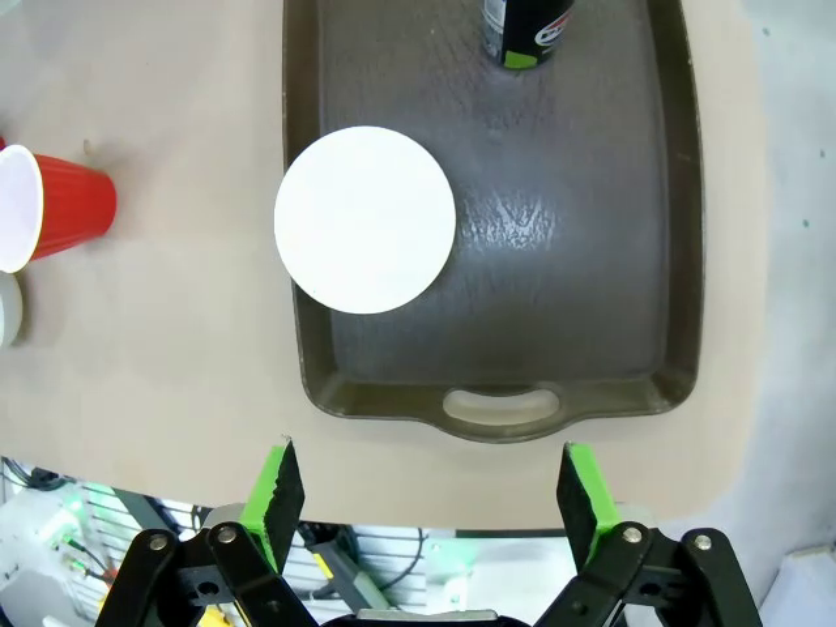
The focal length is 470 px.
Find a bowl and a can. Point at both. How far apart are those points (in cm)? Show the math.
Bowl: pixel (367, 220), depth ≈ 27.8 cm
Can: pixel (523, 29), depth ≈ 22.8 cm
Offset across the image ≈ 13.7 cm
Depth offset = 27.8 - 22.8 = 5.0 cm
Straight-line distance = sqrt(offset across the image^2 + depth offset^2) = sqrt(13.7^2 + 5.0^2) = 14.6 cm
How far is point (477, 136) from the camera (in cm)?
31.0
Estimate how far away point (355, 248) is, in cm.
28.2
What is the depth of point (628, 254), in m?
0.32
